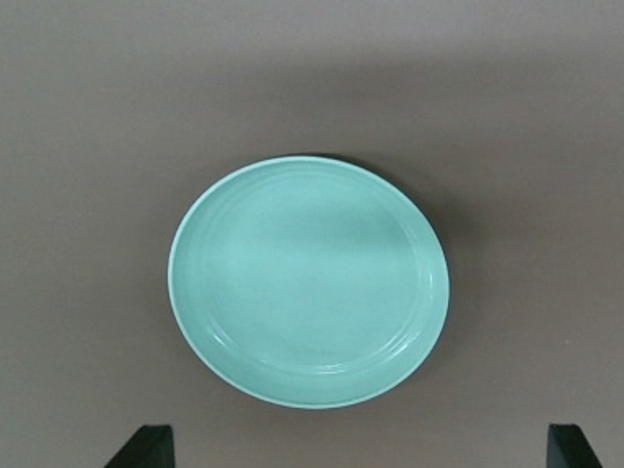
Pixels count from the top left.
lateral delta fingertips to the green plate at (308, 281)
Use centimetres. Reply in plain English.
The left-right offset of the green plate at (308, 281) with respect to the end effector is 6.0 cm left.

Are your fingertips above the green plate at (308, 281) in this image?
No.

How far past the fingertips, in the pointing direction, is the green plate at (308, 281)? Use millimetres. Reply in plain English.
Measured along the approach axis, the fingertips are short of the green plate at (308, 281) by 302 mm.

